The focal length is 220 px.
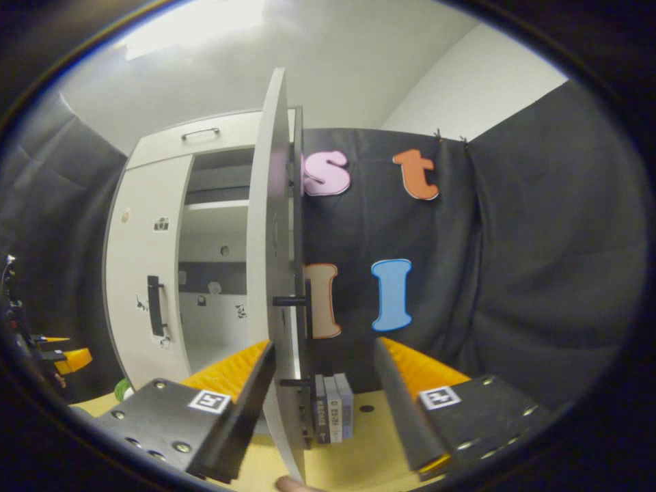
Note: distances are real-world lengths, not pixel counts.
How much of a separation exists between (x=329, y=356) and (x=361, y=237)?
521mm

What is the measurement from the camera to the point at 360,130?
90.7cm

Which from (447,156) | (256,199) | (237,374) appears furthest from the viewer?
(447,156)

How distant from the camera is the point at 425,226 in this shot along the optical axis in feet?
2.65

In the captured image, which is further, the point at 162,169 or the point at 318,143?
the point at 318,143

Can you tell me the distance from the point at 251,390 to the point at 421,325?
0.82m

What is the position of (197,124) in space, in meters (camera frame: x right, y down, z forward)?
(-0.371, -0.402, 0.450)

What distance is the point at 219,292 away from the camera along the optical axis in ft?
2.27

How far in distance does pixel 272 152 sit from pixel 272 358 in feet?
0.66

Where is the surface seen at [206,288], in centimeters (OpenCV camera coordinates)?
(-44.0, 17.3, 68.7)

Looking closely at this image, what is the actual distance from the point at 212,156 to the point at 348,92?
6.733ft

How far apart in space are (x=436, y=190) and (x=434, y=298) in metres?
0.51

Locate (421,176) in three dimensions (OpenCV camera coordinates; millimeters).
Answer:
(403, -341, 840)

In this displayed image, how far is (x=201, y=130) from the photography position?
432 millimetres

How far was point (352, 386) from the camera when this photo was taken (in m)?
0.71

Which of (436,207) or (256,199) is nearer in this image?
(256,199)

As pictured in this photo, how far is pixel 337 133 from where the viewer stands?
2.943ft

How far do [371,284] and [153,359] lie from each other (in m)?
0.73

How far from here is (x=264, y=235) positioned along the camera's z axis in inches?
6.22

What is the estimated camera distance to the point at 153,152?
418mm

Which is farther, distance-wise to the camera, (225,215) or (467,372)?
(467,372)

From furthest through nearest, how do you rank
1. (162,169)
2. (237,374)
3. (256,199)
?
(162,169), (256,199), (237,374)

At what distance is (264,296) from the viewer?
5.85 inches
